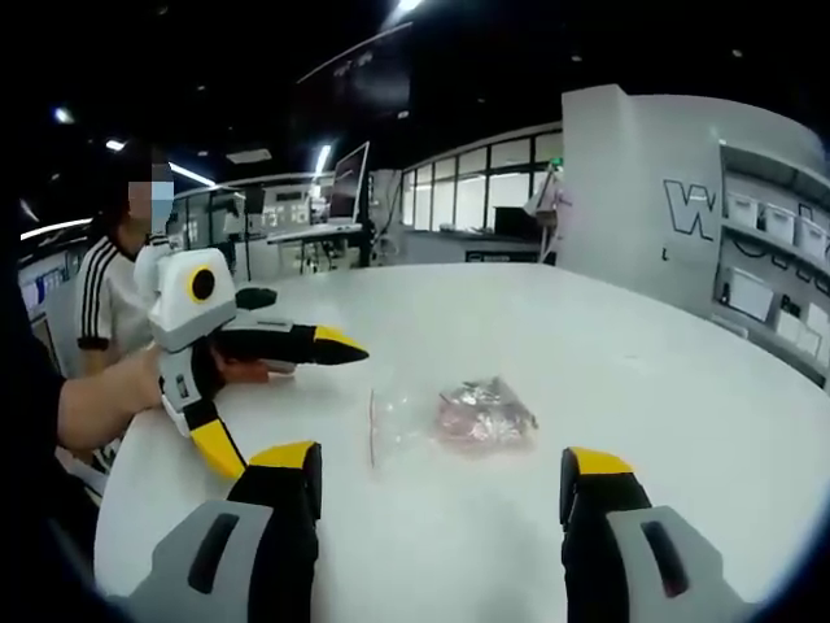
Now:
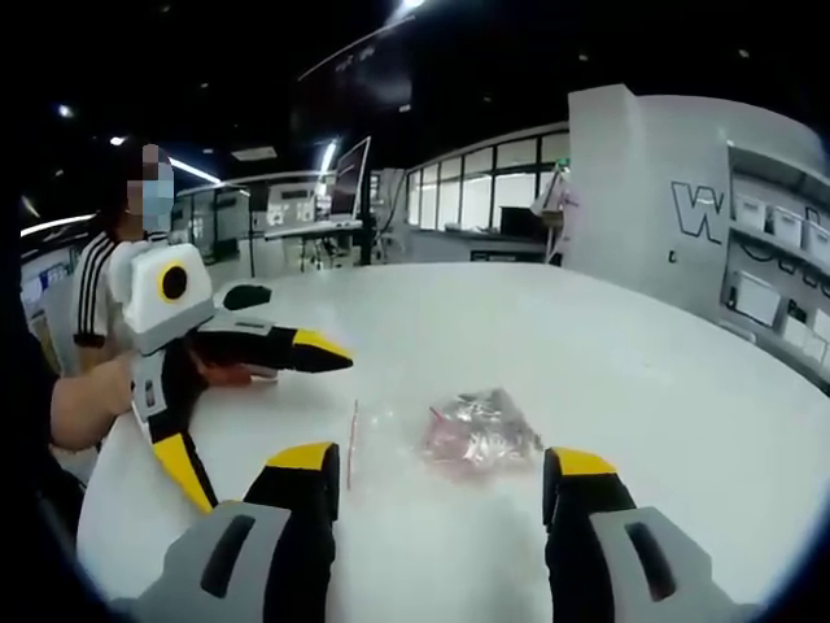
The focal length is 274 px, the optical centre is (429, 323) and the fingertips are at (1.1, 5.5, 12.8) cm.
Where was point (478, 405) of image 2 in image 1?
[481, 390]
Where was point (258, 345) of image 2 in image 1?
[280, 342]
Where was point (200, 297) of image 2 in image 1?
[226, 298]
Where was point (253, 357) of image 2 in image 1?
[274, 353]
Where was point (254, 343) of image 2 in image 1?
[276, 339]
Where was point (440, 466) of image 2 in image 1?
[449, 444]
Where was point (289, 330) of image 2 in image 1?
[309, 327]
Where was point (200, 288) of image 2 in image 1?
[226, 289]
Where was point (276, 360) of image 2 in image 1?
[297, 354]
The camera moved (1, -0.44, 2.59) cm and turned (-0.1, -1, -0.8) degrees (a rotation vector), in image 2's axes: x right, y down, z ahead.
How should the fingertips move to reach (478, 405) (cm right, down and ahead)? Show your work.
Match in image 1: (481, 390)
Lens distortion: small
Without the rotation = (481, 390) rotated by (0.1, 1, 0.8) degrees = (485, 390)
Shift in y = 390 - 405 = -15 px
Pixels from centre = 390 - 323 = 67 px
Depth = (focal length × move down - pixels from centre × move ahead) / shift = (274 × (-0.44) - 67 × 2.59) / (-15) = (-120.56 - 173.53) / (-15) = -294.09 / (-15) = 19.6 cm
Right of the camera ≈ 3.7 cm
Down from the camera ≈ 6.2 cm
From the fingertips = (right, down, depth) - fingertips = (3.7, 6.2, 19.6) - (1.1, 5.5, 12.8) = (2.6, 0.7, 6.8) cm
If I closed now, would that point be between the fingertips? no
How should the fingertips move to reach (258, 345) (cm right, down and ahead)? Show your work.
Match in image 1: (280, 342)
Lens distortion: too large to triangulate
Depth by eye ≈ 17.6 cm
Right of the camera ≈ -12.8 cm
Down from the camera ≈ 1.7 cm
From the fingertips = (right, down, depth) - fingertips = (-12.8, 1.7, 17.6) - (1.1, 5.5, 12.8) = (-13.9, -3.8, 4.8) cm
If I closed now, would that point be between the fingertips? no
